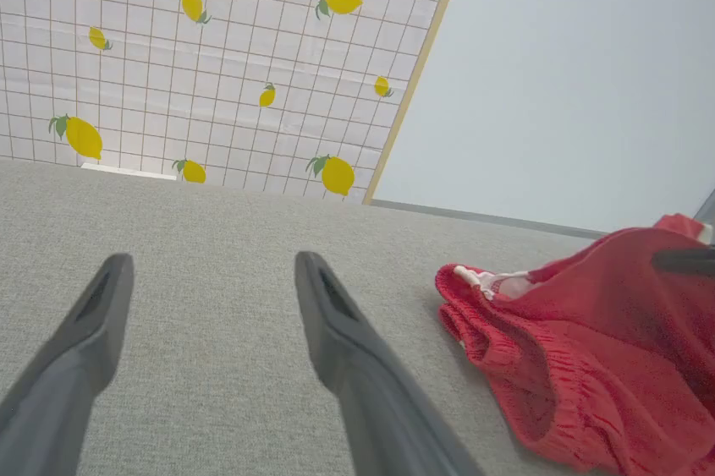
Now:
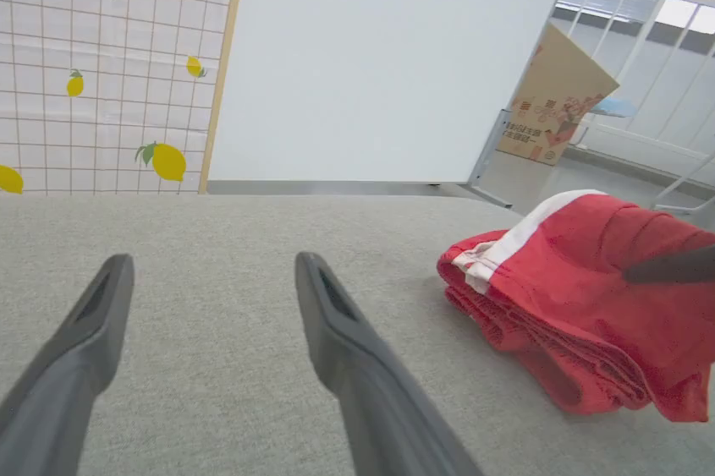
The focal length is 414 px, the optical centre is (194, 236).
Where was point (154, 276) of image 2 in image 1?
[372, 267]
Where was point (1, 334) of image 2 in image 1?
[265, 285]
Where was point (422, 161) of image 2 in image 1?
[622, 210]
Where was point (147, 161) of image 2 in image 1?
[317, 172]
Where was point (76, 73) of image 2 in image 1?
[270, 86]
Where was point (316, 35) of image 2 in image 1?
[515, 62]
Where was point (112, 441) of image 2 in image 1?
hidden
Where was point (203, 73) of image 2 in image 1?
[389, 93]
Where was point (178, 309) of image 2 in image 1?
[396, 297]
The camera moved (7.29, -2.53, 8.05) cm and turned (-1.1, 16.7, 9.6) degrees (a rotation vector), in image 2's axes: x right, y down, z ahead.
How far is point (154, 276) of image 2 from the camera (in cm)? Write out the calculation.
In image 1: (372, 267)
Lens distortion: small
Corrected for the turn = (372, 267) rotated by (1.1, -16.7, -9.6) degrees = (244, 239)
Parallax in x = 244 − 154 = 90 px
Pixels from centre = 244 − 194 = 50 px
Depth = (focal length × move right − pixels from centre × move ahead) / parallax = (414 × 7.29 − 50 × 8.05) / 90 = (3018.06 − 402.5) / 90 = 2615.56 / 90 = 29.1 cm
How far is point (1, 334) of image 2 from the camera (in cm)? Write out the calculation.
In image 1: (265, 285)
Lens distortion: small
Corrected for the turn = (265, 285) rotated by (1.1, -16.7, -9.6) degrees = (150, 274)
Parallax in x = 150 − 1 = 149 px
Pixels from centre = 150 − 194 = -44 px
Depth = (focal length × move right − pixels from centre × move ahead) / parallax = (414 × 7.29 − (-44) × 8.05) / 149 = (3018.06 − (-354.2)) / 149 = 3372.26 / 149 = 22.6 cm
